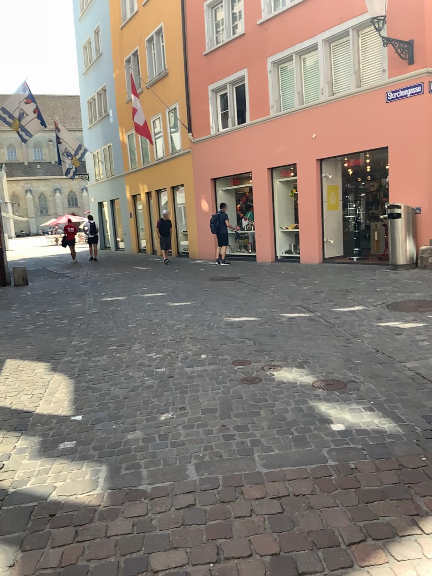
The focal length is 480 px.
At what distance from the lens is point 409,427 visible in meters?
2.85

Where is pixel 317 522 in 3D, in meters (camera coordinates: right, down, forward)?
(0.42, 0.98, 1.99)

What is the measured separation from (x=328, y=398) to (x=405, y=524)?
1.37 metres

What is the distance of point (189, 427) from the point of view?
118 inches

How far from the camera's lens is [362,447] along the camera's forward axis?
103 inches

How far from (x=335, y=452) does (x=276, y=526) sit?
72 centimetres

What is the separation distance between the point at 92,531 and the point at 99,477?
1.48 feet

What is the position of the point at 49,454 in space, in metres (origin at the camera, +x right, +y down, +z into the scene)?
(-0.98, 0.99, 2.83)

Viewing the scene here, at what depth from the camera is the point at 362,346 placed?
14.8ft

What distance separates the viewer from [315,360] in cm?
417

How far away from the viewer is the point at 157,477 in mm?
2443

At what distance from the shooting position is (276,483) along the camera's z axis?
7.56ft

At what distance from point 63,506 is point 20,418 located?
1.32 m

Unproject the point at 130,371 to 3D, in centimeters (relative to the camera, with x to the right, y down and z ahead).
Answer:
(-77, 75, 427)

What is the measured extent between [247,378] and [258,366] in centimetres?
29

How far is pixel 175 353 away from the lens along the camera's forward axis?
15.6ft

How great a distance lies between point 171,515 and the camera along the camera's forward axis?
2.12 m
